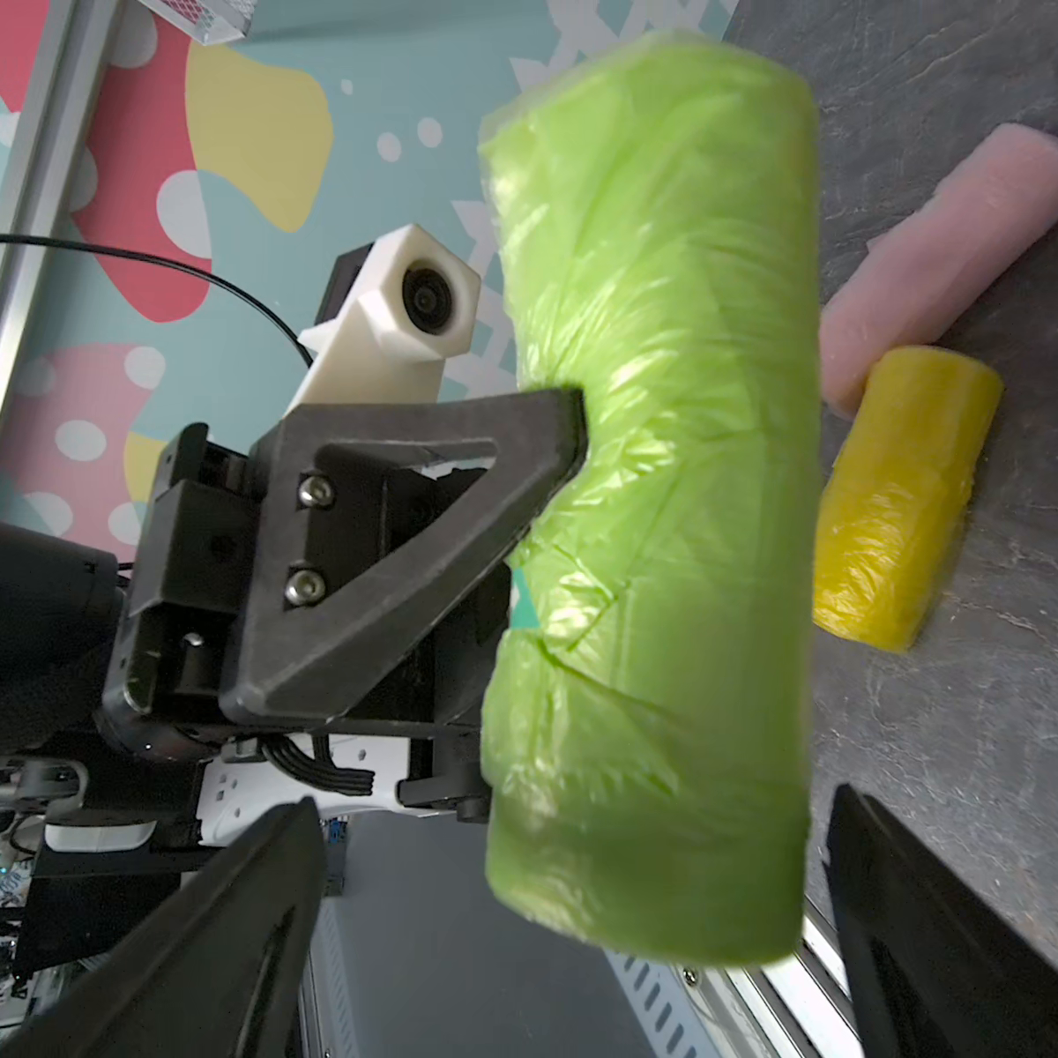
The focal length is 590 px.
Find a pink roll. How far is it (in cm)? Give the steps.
Pixel: (934, 262)
Opposite edges: (898, 224), (974, 301)
Apparent size = sqrt((974 - 898)^2 + (301 - 224)^2) = 108 px
True size: about 5.3 cm
Depth = focal length * true size / apparent size = 590 * 5.3 / 108 = 29.0 cm
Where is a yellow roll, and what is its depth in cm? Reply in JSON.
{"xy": [898, 490], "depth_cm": 27.3}
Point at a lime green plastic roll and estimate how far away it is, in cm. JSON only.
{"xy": [651, 174], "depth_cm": 9.5}
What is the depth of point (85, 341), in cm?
44.3
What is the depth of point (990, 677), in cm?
26.3
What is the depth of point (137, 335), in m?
0.456
